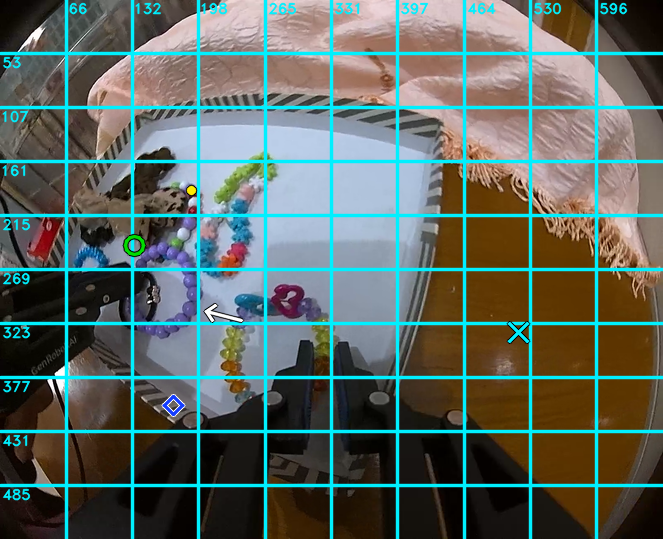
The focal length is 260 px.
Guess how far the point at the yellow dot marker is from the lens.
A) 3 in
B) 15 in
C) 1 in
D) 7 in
D

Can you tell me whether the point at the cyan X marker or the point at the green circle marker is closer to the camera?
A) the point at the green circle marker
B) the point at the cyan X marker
B

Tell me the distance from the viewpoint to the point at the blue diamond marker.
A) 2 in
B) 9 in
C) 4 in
C

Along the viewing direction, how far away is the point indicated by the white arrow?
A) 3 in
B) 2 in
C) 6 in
C

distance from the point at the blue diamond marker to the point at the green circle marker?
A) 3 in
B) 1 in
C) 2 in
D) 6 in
D

